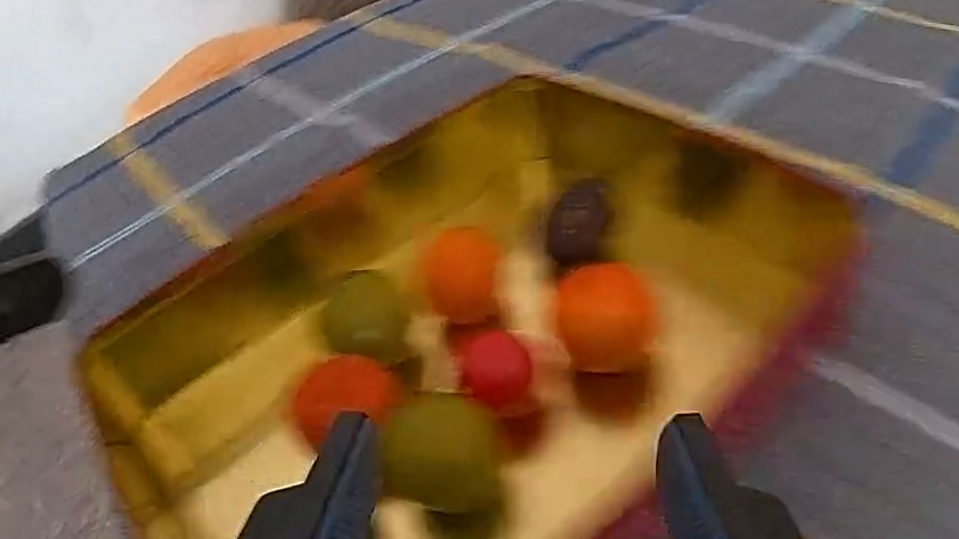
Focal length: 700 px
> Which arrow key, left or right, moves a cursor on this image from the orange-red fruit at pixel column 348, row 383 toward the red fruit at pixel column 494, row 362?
right
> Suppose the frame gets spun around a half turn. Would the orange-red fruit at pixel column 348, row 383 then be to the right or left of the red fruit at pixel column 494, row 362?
right
